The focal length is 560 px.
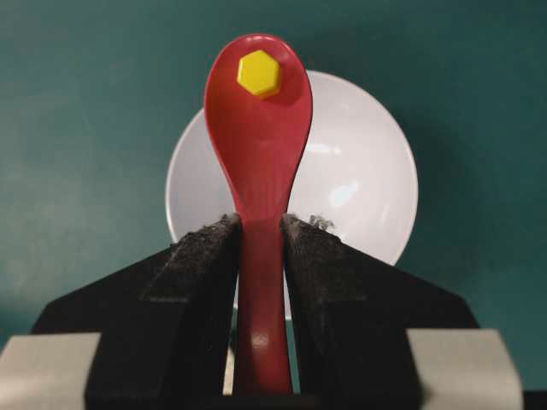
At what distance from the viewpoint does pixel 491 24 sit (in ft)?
1.34

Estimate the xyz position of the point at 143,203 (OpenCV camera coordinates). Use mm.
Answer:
(-98, -7, 429)

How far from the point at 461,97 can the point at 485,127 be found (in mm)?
28

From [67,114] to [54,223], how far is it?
0.09 meters

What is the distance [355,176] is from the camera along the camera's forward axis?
386 millimetres

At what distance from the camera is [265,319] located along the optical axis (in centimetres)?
15.5

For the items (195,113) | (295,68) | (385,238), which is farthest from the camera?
(195,113)

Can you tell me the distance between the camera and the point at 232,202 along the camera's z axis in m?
0.40

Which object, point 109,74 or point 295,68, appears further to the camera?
point 109,74

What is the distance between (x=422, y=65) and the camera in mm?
412

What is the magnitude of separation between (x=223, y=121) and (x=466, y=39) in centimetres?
29.6

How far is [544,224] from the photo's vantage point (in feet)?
1.24

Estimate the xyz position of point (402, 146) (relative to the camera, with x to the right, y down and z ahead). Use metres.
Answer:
(0.082, -0.041, 0.342)

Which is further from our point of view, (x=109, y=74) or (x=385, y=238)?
(x=109, y=74)

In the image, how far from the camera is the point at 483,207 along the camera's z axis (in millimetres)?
386

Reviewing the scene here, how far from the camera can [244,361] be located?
15.1 cm

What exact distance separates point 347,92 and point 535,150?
0.467ft

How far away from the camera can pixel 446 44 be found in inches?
16.20

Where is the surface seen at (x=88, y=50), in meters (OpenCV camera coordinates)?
(-0.151, -0.135, 0.461)

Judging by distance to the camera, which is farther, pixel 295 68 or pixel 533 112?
pixel 533 112

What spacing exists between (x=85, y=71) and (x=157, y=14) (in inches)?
3.00

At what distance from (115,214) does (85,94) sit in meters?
0.11

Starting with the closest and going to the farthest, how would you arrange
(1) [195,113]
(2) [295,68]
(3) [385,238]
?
(2) [295,68], (3) [385,238], (1) [195,113]
